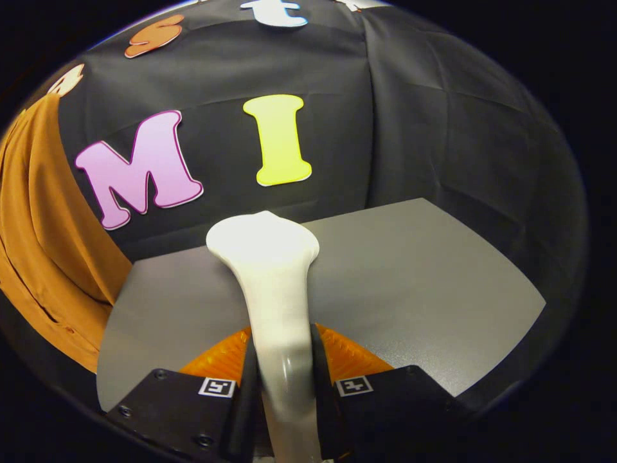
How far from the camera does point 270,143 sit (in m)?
0.57

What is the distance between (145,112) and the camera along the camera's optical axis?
1.135 ft

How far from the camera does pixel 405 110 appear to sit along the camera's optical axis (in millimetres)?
559

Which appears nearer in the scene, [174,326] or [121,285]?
[174,326]

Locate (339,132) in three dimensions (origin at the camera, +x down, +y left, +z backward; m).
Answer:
(-0.379, -0.112, -0.632)

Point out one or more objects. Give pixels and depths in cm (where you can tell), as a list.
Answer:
- flat grey table (417,283): 16.7 cm
- black cloth wall (436,116): 49.2 cm
- orange-brown garment (40,238)
- white garment steamer (272,283)

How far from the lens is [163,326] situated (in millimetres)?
141

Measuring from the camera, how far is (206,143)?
48.7 centimetres

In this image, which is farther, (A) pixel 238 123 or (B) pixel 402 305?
(A) pixel 238 123

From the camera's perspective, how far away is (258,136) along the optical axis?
1.775ft

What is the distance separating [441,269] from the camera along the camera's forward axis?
0.18 metres

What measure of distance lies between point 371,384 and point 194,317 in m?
0.16

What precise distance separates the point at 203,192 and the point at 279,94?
409mm

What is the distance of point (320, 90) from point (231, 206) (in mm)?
518

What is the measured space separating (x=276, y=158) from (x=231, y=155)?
0.14 metres

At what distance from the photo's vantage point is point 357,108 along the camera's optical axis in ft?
1.96

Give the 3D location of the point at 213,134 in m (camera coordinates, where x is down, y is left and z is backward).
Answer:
(-0.313, 0.254, -0.484)

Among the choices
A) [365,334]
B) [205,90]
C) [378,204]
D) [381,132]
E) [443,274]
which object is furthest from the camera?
[378,204]
